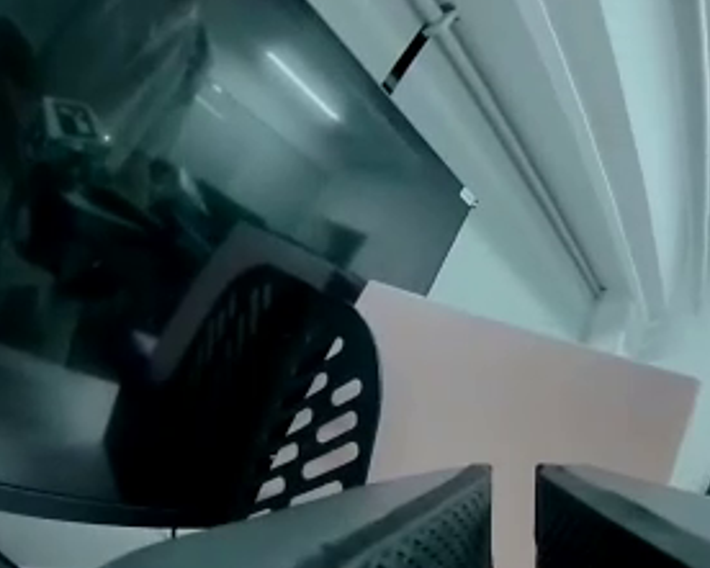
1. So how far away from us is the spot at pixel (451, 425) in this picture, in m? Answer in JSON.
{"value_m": 0.197}
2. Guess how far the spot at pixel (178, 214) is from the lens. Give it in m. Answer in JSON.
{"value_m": 0.233}
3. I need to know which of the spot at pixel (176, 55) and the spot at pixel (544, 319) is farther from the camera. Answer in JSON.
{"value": "spot at pixel (544, 319)"}
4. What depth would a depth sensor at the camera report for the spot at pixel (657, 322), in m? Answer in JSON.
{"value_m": 2.351}
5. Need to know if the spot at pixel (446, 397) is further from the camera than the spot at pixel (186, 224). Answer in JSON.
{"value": false}
